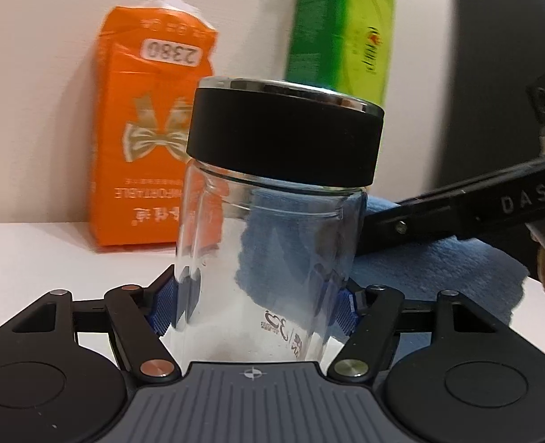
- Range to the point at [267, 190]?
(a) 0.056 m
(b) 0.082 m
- (b)
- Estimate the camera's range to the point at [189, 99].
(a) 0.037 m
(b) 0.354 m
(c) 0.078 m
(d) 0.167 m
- (b)
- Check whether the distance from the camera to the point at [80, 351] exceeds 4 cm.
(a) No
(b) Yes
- (b)
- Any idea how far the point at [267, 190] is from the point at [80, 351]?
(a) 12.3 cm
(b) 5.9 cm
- (b)
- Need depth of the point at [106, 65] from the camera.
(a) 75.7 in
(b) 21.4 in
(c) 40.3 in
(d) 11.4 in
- (d)
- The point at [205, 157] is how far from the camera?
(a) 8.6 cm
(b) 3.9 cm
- (a)
